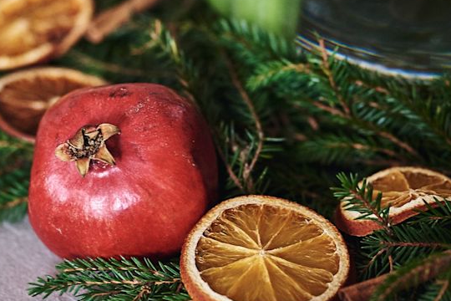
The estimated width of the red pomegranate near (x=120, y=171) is 84 mm.
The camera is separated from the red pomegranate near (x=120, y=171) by 608 mm.
